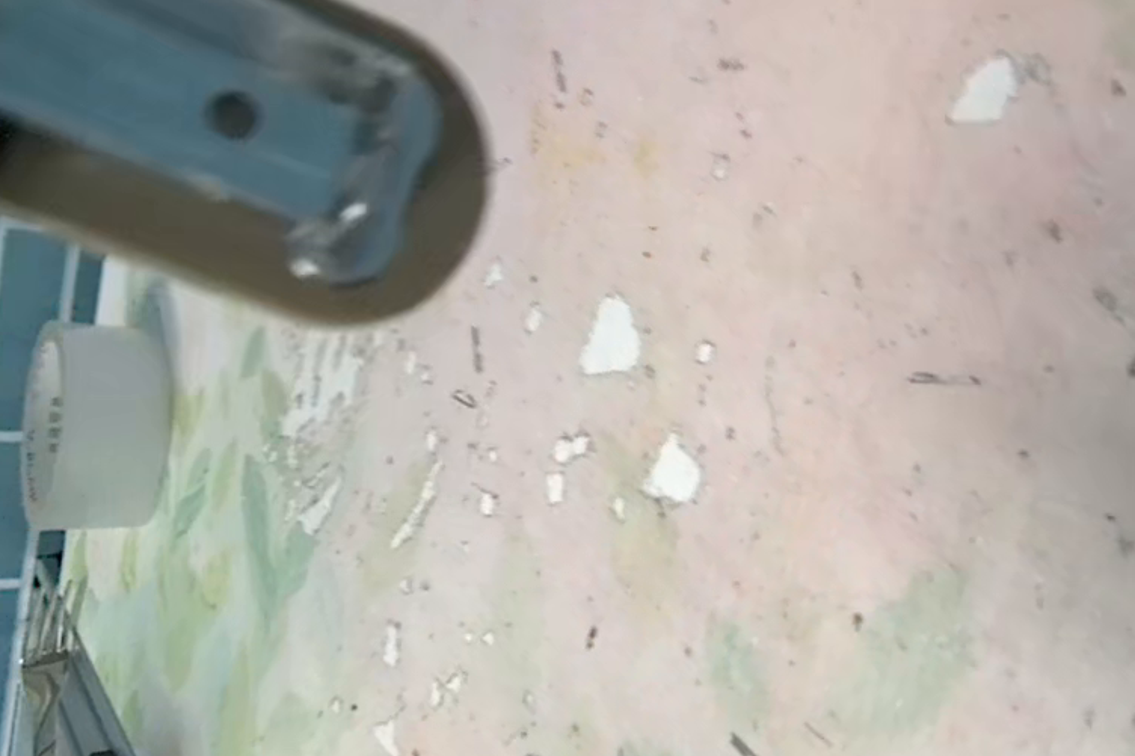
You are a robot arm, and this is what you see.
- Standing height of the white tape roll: 4.5 centimetres
